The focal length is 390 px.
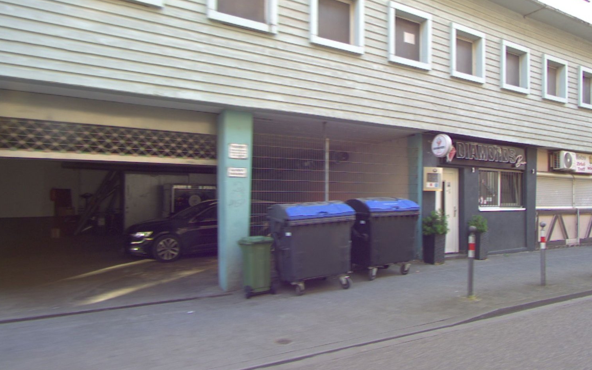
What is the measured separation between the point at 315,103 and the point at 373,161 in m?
3.98

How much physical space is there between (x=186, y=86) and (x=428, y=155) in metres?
5.57

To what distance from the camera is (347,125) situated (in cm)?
849

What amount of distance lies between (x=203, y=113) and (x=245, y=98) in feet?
3.12

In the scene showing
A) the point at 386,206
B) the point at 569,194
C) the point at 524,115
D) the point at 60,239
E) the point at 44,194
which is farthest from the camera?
the point at 44,194

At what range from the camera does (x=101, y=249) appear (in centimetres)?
1099

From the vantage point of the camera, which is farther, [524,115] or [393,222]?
[524,115]

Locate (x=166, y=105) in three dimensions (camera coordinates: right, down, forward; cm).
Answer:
(-218, -129, 673)

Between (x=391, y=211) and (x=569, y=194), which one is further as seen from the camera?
(x=569, y=194)

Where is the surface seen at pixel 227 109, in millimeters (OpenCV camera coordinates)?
(-1161, -1236, 6688)

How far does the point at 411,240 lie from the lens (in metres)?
7.41

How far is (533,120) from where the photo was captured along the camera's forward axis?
34.6ft

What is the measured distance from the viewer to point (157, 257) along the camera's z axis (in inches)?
384

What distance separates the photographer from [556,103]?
11.1 meters

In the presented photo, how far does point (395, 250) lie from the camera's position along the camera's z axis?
732 centimetres

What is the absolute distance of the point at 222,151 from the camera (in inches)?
262

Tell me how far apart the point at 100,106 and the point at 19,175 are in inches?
414

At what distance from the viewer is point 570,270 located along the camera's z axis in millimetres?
7493

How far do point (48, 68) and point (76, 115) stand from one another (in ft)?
2.88

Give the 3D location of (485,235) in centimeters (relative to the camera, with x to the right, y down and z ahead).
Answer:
(502, 128, 999)

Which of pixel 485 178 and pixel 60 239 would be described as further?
pixel 60 239

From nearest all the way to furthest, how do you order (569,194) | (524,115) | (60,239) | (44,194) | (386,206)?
(386,206) < (524,115) < (569,194) < (60,239) < (44,194)

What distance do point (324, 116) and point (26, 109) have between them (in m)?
4.80
